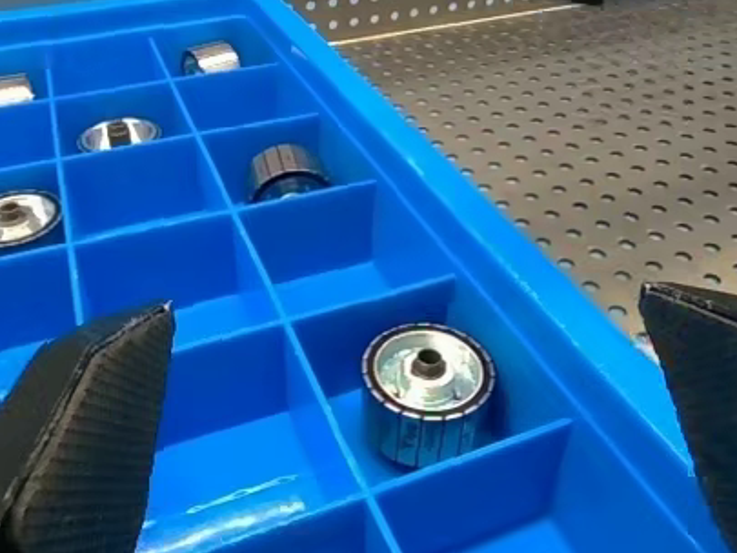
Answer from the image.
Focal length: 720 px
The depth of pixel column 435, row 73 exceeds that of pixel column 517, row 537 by 0.27 metres.
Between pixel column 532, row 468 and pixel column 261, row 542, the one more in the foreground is pixel column 261, row 542.
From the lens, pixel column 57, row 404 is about 0.07 metres away.
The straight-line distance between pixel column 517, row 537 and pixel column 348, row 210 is 0.12 metres.
